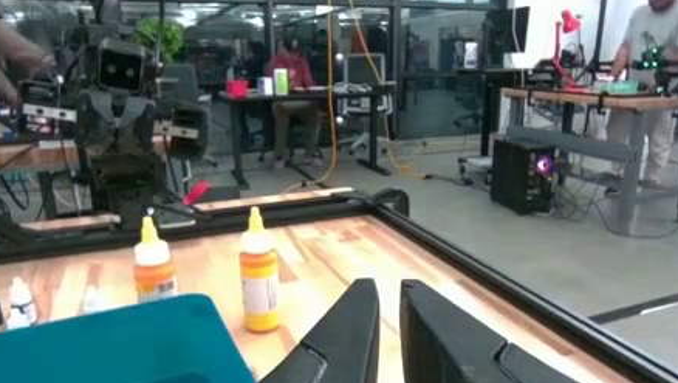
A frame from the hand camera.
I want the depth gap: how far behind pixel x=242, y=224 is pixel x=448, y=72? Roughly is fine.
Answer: by 4.6 metres
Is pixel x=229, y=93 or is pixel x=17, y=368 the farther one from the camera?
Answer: Pixel x=229, y=93 is further away.
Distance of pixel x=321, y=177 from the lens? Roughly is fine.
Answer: Depth: 4.9 metres.
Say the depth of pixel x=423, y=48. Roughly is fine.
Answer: About 5.4 metres from the camera.
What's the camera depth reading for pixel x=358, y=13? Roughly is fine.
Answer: Approximately 5.2 metres.
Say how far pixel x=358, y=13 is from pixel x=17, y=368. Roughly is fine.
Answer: Approximately 5.2 metres.
